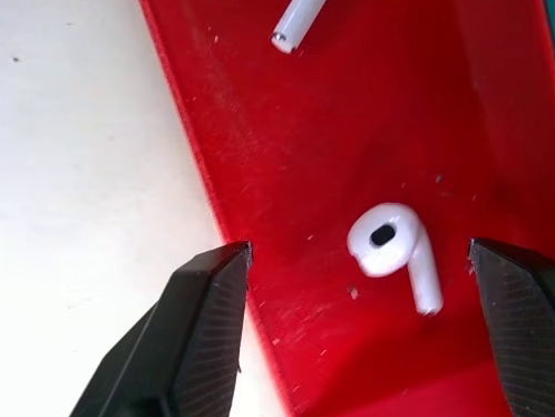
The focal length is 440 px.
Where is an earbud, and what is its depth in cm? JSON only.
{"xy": [387, 240], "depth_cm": 11.9}
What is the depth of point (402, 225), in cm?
11.9
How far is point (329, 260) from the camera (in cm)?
12.8
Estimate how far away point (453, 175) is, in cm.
12.7
